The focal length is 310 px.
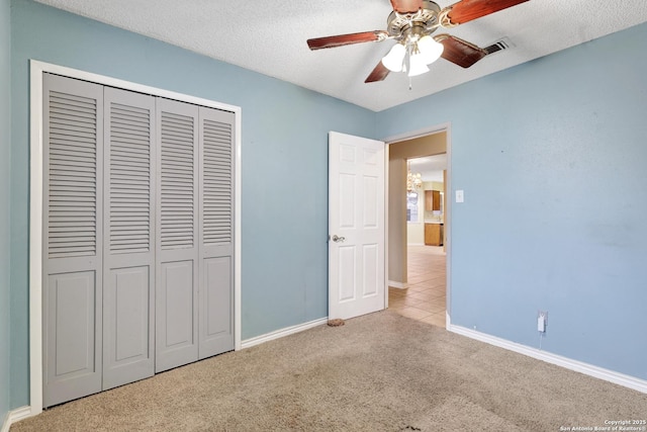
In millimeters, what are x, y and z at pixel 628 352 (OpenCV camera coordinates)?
(2100, 940, 2117)

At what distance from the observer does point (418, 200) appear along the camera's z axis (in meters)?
12.0

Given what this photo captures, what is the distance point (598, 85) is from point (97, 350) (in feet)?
13.0

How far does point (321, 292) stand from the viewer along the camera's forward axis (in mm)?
3285

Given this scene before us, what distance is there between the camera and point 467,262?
3.00 metres

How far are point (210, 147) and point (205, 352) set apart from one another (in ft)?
5.48

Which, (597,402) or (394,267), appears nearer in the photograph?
(597,402)

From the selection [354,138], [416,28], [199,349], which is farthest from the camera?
[354,138]

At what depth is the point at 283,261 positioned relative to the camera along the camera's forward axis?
2.97 metres

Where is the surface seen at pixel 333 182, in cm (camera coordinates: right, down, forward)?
(10, -36, 331)

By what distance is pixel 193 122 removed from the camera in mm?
2434

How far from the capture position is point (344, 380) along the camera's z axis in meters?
2.17

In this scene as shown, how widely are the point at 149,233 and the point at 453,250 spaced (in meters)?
2.73

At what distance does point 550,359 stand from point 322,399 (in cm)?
187

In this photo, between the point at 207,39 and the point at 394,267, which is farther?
the point at 394,267

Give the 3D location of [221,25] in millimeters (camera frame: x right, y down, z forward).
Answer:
(-697, -1305, 2109)

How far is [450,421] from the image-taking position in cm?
174

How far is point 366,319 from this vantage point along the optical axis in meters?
3.45

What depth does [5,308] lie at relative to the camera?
5.62ft

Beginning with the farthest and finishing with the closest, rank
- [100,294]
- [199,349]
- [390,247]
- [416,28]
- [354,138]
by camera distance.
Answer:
[390,247] → [354,138] → [199,349] → [100,294] → [416,28]

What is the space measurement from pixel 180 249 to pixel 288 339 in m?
1.29

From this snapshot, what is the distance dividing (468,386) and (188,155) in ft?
8.66

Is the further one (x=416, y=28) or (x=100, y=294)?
(x=100, y=294)
